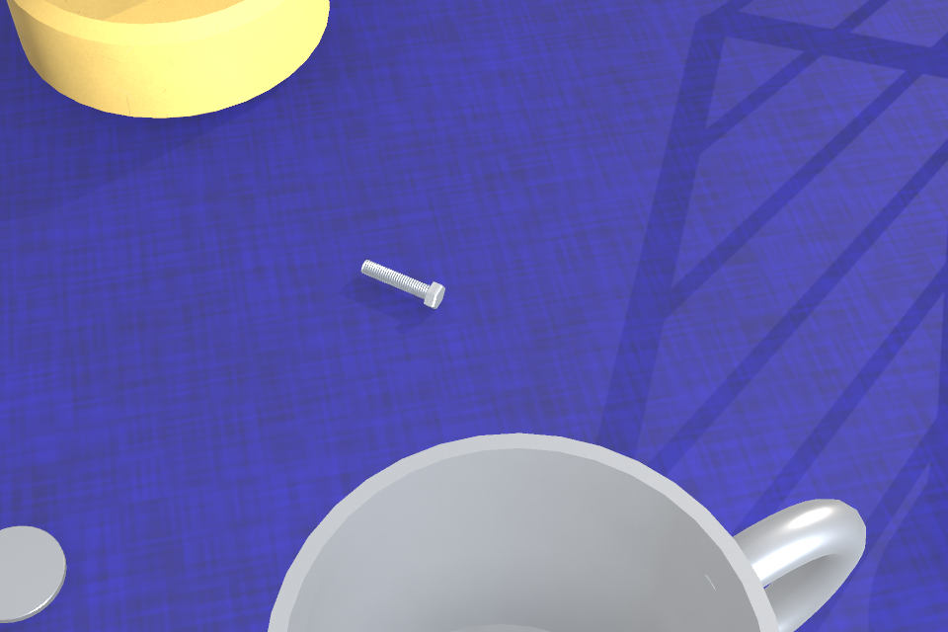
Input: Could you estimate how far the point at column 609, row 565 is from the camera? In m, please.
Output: 0.247 m
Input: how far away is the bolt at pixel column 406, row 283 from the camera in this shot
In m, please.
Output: 0.336 m
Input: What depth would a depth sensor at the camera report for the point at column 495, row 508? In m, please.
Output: 0.239 m
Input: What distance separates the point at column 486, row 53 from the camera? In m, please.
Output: 0.394 m
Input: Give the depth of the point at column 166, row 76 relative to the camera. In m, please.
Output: 0.357 m
